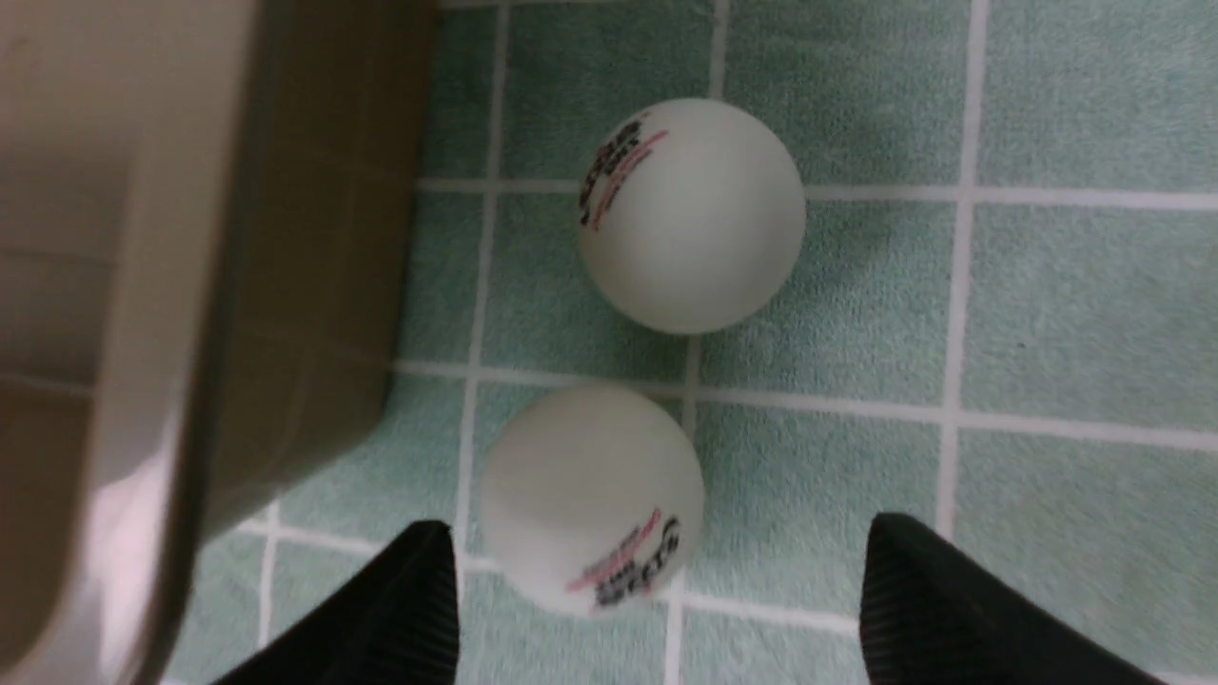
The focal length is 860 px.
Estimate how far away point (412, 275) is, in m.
0.20
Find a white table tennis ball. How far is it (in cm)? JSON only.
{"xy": [590, 517], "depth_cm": 15.1}
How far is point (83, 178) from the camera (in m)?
0.23
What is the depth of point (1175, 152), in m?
0.16
